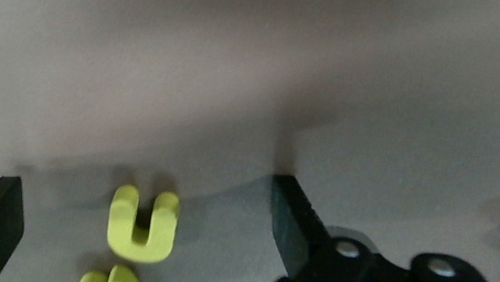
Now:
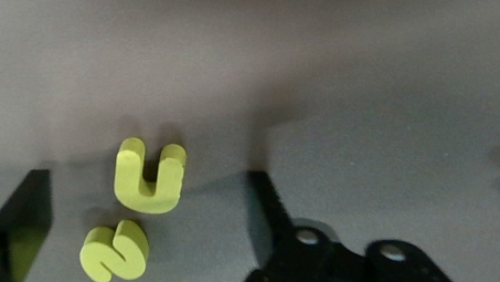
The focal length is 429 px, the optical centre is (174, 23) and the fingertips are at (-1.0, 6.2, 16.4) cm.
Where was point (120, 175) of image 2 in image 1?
[113, 223]
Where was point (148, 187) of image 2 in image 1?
[142, 235]
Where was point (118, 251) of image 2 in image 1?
out of view
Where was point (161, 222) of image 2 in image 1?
[154, 269]
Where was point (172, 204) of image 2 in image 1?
[165, 252]
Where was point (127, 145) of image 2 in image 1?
[120, 194]
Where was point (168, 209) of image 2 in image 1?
[160, 258]
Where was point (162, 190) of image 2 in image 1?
[155, 240]
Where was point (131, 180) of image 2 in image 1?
[124, 229]
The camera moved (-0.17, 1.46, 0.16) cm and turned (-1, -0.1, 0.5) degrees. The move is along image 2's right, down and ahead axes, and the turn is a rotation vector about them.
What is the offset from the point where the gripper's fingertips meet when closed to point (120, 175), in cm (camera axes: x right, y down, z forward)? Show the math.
Same point in image 1: (113, 223)
Lens distortion: small
Without the rotation = (113, 223) rotated by (1, 0.1, -0.5) degrees = (116, 214)
Shift in y = 214 - 175 = 39 px
Pixels from centre = 214 - 23 = 191 px
Depth = (focal length * move down - pixels from centre * move ahead) / shift = (429 * 1.46 - 191 * 0.16) / 39 = (626.34 - 30.56) / 39 = 595.78 / 39 = 15.3 cm
Right of the camera = (x - centre x) * depth / focal length = (120 - 174) * 15.3 / 429 = -1.9 cm
Down from the camera = (y - centre y) * depth / focal length = (175 - 23) * 15.3 / 429 = 5.4 cm
Offset = (right, down, depth) - fingertips = (-1.9, 5.4, 15.3) - (-1.0, 6.2, 16.4) = (-0.9, -0.8, -1.1) cm
Between the fingers? yes
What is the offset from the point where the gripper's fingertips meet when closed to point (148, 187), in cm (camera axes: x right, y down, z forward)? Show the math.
Same point in image 1: (142, 235)
Lens distortion: small
Without the rotation = (142, 235) rotated by (1, 0.1, -0.5) degrees = (145, 226)
Shift in y = 226 - 187 = 39 px
Pixels from centre = 226 - 23 = 203 px
Depth = (focal length * move down - pixels from centre * move ahead) / shift = (429 * 1.46 - 203 * 0.16) / 39 = (626.34 - 32.48) / 39 = 593.86 / 39 = 15.2 cm
Right of the camera = (x - centre x) * depth / focal length = (148 - 174) * 15.2 / 429 = -0.9 cm
Down from the camera = (y - centre y) * depth / focal length = (187 - 23) * 15.2 / 429 = 5.8 cm
Offset = (right, down, depth) - fingertips = (-0.9, 5.8, 15.2) - (-1.0, 6.2, 16.4) = (0.1, -0.4, -1.2) cm
Between the fingers? yes
